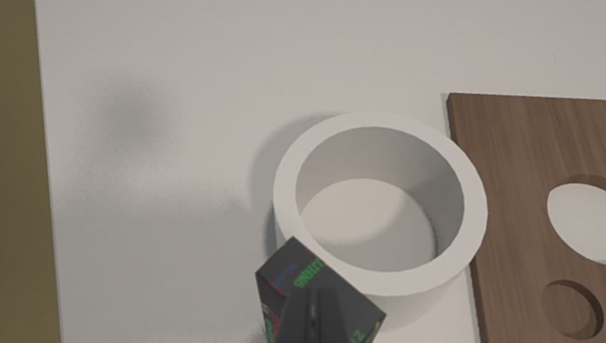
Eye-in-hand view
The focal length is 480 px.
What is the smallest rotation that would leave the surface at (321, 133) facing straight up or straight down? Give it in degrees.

0°.

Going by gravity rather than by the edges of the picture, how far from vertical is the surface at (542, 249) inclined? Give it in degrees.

90°.

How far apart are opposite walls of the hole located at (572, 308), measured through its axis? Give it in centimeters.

2.9 centimeters.

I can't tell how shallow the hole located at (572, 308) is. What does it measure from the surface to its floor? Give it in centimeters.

0.7 centimeters.

